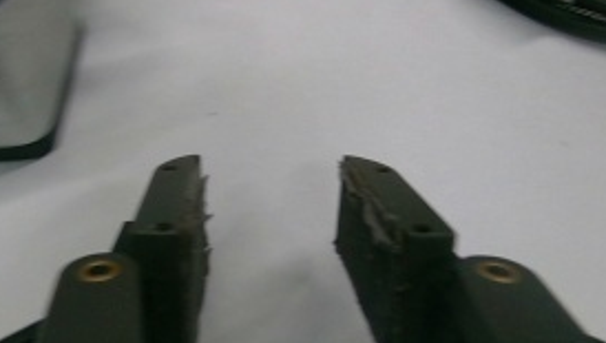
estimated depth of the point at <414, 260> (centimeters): 7.6
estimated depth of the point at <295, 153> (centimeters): 13.8
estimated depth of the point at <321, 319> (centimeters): 11.4
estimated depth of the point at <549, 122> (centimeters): 16.1
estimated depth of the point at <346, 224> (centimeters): 10.0
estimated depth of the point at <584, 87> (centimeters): 17.2
